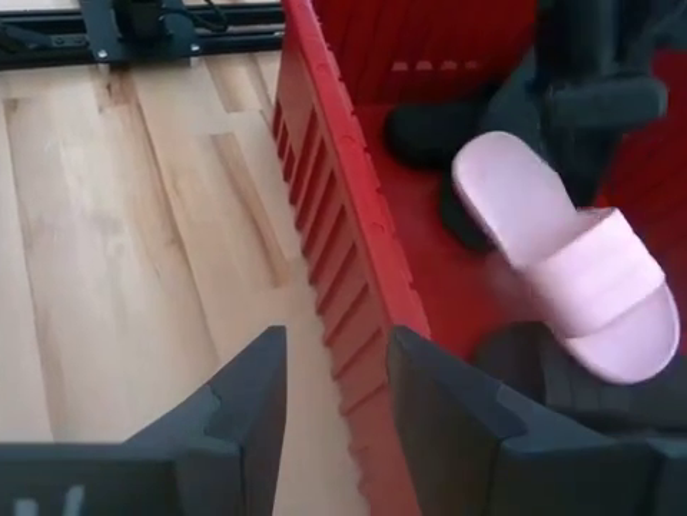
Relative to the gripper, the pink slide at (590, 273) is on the right.
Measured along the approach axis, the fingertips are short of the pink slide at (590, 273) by 24.2 cm.
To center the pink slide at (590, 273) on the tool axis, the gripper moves 21.8 cm right and 8.2 cm down.
